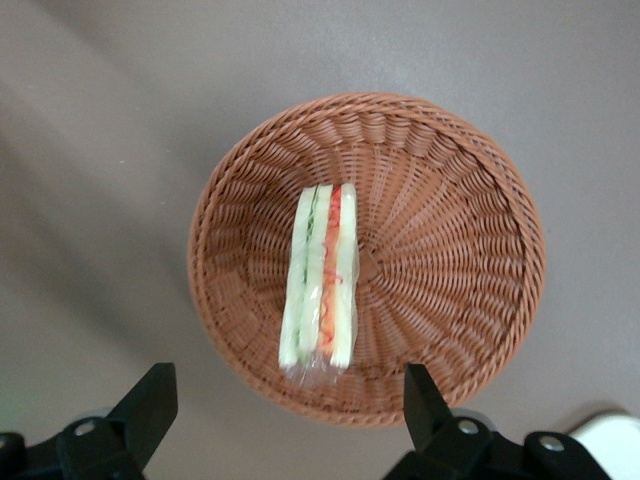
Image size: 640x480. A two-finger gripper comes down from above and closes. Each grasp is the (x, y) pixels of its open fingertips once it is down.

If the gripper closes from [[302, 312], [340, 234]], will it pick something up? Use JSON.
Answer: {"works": false, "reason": "finger_hits_object"}

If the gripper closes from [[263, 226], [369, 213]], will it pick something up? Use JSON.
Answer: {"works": false, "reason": "slips"}

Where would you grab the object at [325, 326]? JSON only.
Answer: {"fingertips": [[275, 274], [366, 274]]}

